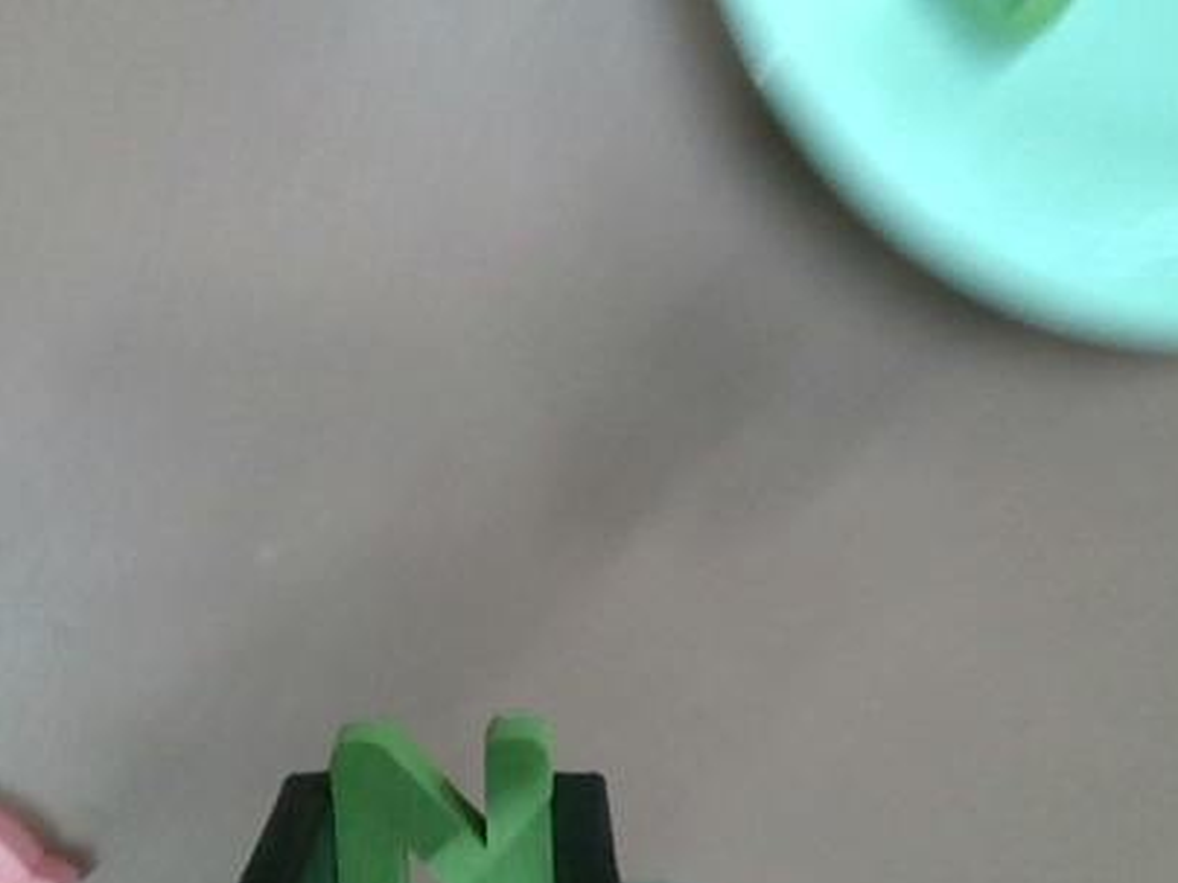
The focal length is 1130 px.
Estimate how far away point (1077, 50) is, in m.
0.207
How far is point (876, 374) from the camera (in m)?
0.224
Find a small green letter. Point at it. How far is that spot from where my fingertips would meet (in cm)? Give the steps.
Where the fingertips would meet: at (442, 832), depth: about 16.4 cm
Small green letter: at (398, 808), depth: about 14.6 cm
Forward = object depth - fingertip depth = 14.6 - 16.4 = -1.8 cm
Right of the fingertips: about -0.5 cm
Down from the fingertips: about -0.9 cm
Straight-line distance = sqrt(forward^2 + right^2 + down^2) = sqrt((-1.8)^2 + (-0.5)^2 + (-0.9)^2) = 2.1 cm
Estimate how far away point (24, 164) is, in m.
0.210
